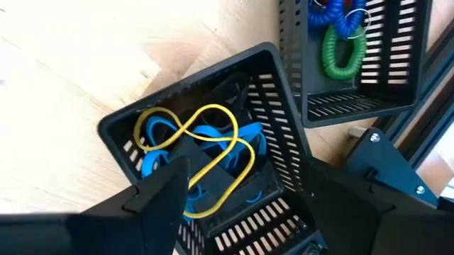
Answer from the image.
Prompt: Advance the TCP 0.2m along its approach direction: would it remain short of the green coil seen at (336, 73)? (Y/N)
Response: N

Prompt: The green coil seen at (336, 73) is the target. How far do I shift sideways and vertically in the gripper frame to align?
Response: The gripper should go 0.090m to the right and 0.028m up.

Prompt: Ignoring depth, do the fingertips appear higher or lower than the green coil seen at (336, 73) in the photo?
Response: In the photo, the fingertips appear lower than the green coil seen at (336, 73).

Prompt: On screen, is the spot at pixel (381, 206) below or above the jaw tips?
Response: In the photo, the spot at pixel (381, 206) is below the jaw tips.

